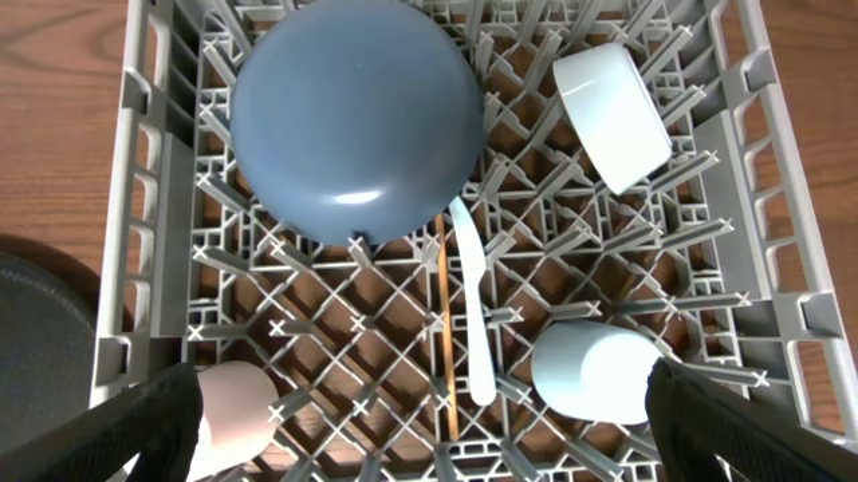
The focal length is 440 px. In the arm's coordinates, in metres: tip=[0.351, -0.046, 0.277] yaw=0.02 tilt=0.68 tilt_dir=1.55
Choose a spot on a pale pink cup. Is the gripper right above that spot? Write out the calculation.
Pale pink cup: at (231, 410)
Going straight down, the gripper lands at: (415, 363)
Offset right in the image ≈ -0.121 m
Offset up in the image ≈ -0.030 m
Image right, in the arm's axes = (cos(yaw), sin(yaw)) = (cos(0.02), sin(0.02)) = (1.000, 0.020)
Image up, in the arm's axes = (-sin(yaw), cos(yaw)) = (-0.020, 1.000)
Move = offset right × image right + offset up × image up = -0.121 × (1.000, 0.020) + (-0.030) × (-0.020, 1.000) = (-0.120, -0.032) m
Target = tip + move = (0.351, -0.046) + (-0.120, -0.032) = (0.231, -0.078) m
Distance to move = √((-0.120)² + (-0.032)²) = 0.124 m
Lined up (within 0.02 m)? 0.124 ≥ 0.02, so no
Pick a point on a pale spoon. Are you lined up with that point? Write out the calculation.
Pale spoon: at (472, 315)
Going straight down, the gripper lands at: (415, 363)
Offset right in the image ≈ 0.045 m
Offset up in the image ≈ 0.037 m
Image right, in the arm's axes = (cos(yaw), sin(yaw)) = (cos(0.02), sin(0.02)) = (1.000, 0.020)
Image up, in the arm's axes = (-sin(yaw), cos(yaw)) = (-0.020, 1.000)
Move = offset right × image right + offset up × image up = 0.045 × (1.000, 0.020) + 0.037 × (-0.020, 1.000) = (0.044, 0.038) m
Target = tip + move = (0.351, -0.046) + (0.044, 0.038) = (0.395, -0.008) m
Distance to move = √(0.044² + 0.038²) = 0.058 m
Lined up (within 0.02 m)? 0.058 ≥ 0.02, so no
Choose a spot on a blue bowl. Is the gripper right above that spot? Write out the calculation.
Blue bowl: at (357, 121)
Going straight down, the gripper lands at: (415, 363)
Offset right in the image ≈ -0.043 m
Offset up in the image ≈ 0.162 m
Image right, in the arm's axes = (cos(yaw), sin(yaw)) = (cos(0.02), sin(0.02)) = (1.000, 0.020)
Image up, in the arm's axes = (-sin(yaw), cos(yaw)) = (-0.020, 1.000)
Move = offset right × image right + offset up × image up = -0.043 × (1.000, 0.020) + 0.162 × (-0.020, 1.000) = (-0.046, 0.161) m
Target = tip + move = (0.351, -0.046) + (-0.046, 0.161) = (0.305, 0.115) m
Distance to move = √((-0.046)² + 0.161²) = 0.167 m
Lined up (within 0.02 m)? 0.167 ≥ 0.02, so no
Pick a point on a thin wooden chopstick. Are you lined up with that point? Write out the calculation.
Thin wooden chopstick: at (445, 355)
Going straight down, the gripper lands at: (415, 363)
Offset right in the image ≈ 0.024 m
Offset up in the image ≈ 0.007 m
Image right, in the arm's axes = (cos(yaw), sin(yaw)) = (cos(0.02), sin(0.02)) = (1.000, 0.020)
Image up, in the arm's axes = (-sin(yaw), cos(yaw)) = (-0.020, 1.000)
Move = offset right × image right + offset up × image up = 0.024 × (1.000, 0.020) + 0.007 × (-0.020, 1.000) = (0.024, 0.007) m
Target = tip + move = (0.351, -0.046) + (0.024, 0.007) = (0.375, -0.039) m
Distance to move = √(0.024² + 0.007²) = 0.025 m
Lined up (within 0.02 m)? 0.025 ≥ 0.02, so no
